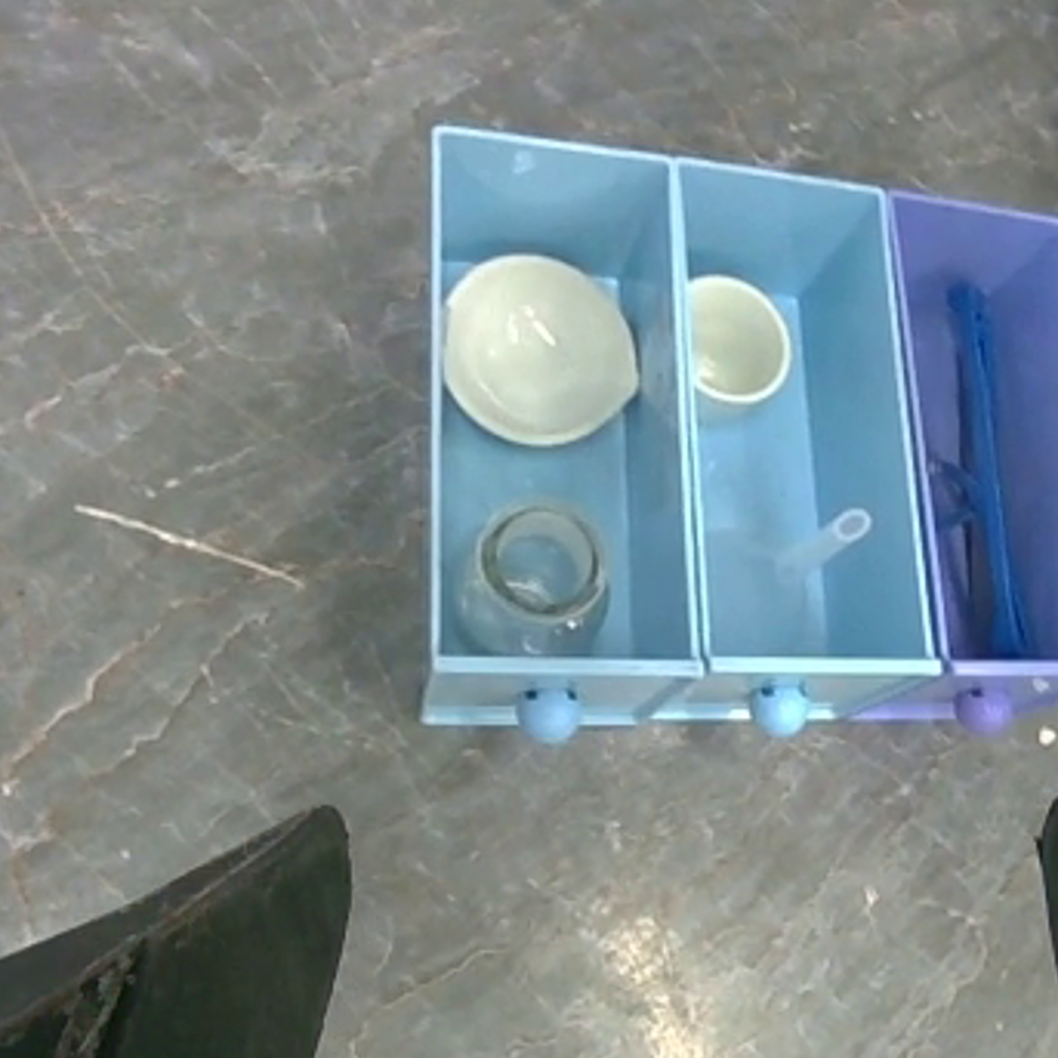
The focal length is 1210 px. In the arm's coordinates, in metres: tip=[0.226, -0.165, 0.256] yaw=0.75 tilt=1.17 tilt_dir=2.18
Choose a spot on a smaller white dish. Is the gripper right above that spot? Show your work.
Smaller white dish: pixel (538, 340)
Spot straight below the gripper: (451, 949)
Gap right in the image ≈ 0.016 m
Gap up in the image ≈ 0.199 m
Image right, in the arm's axes = (cos(yaw), sin(yaw)) = (cos(0.75), sin(0.75)) = (0.732, 0.682)
Image up, in the arm's axes = (-sin(yaw), cos(yaw)) = (-0.682, 0.732)
Move = gap right · image right + gap up · image up = 0.016 · (0.732, 0.682) + 0.199 · (-0.682, 0.732) = (-0.124, 0.157) m
Target = tip + move = (0.226, -0.165) + (-0.124, 0.157) = (0.102, -0.008) m
Length of the move = √((-0.124)² + 0.157²) = 0.200 m
Lined up (within 0.02 m)? 0.200 ≥ 0.02, so no
